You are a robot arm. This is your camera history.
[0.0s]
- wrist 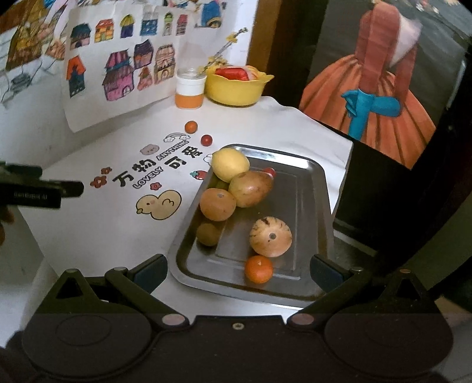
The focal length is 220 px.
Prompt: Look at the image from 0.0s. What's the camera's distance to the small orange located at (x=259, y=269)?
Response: 236 mm

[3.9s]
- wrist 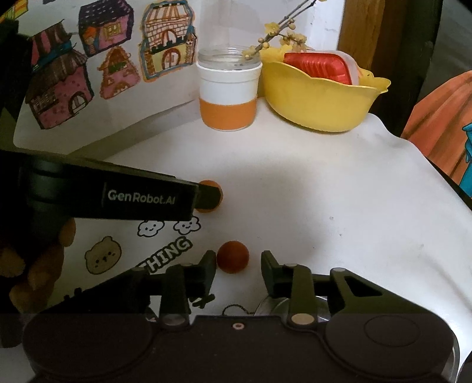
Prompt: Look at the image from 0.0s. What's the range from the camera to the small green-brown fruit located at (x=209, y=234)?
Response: 271 mm

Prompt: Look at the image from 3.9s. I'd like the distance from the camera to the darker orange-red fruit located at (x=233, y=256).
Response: 158 mm

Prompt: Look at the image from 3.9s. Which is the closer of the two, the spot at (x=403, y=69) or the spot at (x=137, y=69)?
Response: the spot at (x=137, y=69)

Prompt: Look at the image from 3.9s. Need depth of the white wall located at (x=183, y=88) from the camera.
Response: 266 mm

